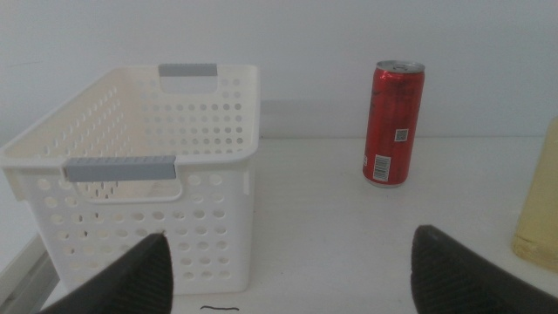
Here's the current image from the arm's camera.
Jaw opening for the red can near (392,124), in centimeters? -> around 5.4 centimeters
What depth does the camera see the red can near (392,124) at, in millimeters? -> around 443 millimeters
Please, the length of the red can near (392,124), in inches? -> around 5.9 inches
